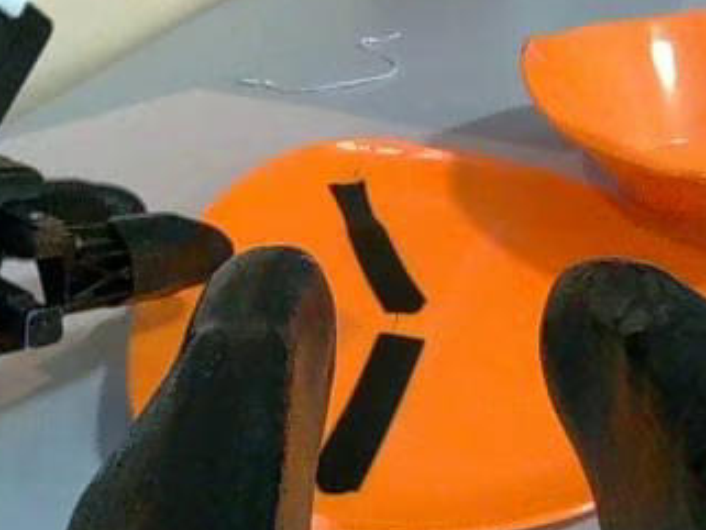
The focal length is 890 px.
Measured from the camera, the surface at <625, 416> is 0.078 meters away.
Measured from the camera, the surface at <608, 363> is 0.081 meters away.
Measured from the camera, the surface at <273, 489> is 0.061 meters away.
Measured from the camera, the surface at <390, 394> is 0.300 meters away.
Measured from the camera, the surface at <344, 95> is 0.520 meters away.
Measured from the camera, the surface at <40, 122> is 0.515 meters away.
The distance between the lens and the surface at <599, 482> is 0.090 meters.
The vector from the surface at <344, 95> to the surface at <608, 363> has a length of 0.453 meters.
